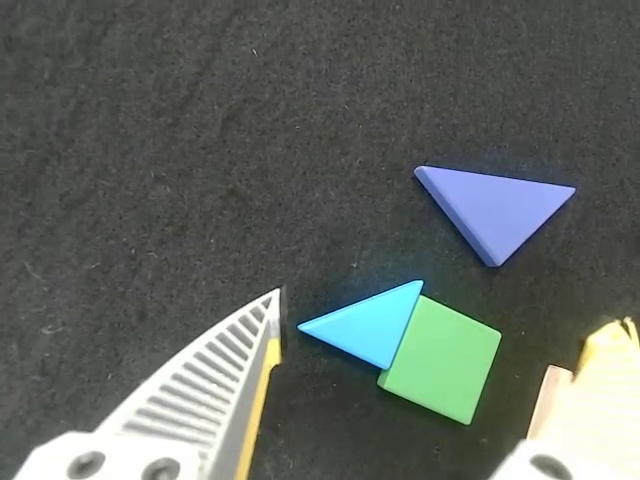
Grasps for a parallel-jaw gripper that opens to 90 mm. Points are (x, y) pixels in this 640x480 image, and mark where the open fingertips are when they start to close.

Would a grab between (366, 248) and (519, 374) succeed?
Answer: No

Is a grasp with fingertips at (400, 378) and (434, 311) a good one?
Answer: No

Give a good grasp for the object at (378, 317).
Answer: [[344, 269], [484, 418]]

